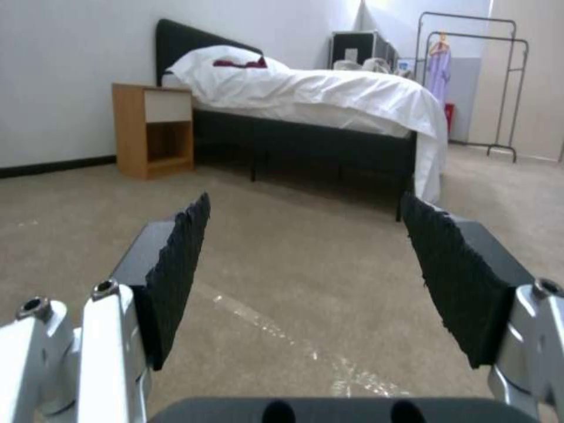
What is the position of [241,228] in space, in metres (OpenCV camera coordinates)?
(-0.184, 0.060, 1.276)

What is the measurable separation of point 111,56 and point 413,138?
6.619 ft

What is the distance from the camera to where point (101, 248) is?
1029 millimetres

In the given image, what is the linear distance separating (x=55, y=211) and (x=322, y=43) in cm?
451.7

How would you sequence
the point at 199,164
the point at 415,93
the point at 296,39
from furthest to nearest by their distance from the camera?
the point at 296,39
the point at 199,164
the point at 415,93

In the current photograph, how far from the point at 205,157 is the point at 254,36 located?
4.705ft

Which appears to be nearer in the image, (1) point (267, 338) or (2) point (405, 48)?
(1) point (267, 338)

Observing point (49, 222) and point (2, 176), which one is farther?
point (2, 176)

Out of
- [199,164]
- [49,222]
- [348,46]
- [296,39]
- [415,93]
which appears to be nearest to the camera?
[49,222]

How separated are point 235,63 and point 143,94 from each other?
792 mm

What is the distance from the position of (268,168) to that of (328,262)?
1.38 m

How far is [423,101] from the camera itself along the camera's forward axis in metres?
1.36

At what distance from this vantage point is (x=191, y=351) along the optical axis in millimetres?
659

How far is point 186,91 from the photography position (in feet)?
6.44

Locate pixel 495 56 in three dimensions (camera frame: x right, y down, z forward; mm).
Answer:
(3523, -1909, 4704)

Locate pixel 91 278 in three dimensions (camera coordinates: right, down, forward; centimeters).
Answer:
(-58.3, 15.6, 86.6)

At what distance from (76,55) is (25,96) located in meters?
0.35

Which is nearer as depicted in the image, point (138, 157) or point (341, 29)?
point (138, 157)

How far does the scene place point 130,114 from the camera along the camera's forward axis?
1.77 meters

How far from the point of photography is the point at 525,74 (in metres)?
4.51

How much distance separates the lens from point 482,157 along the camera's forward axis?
13.046 feet

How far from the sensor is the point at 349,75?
5.120 ft

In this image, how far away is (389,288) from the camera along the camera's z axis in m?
0.95
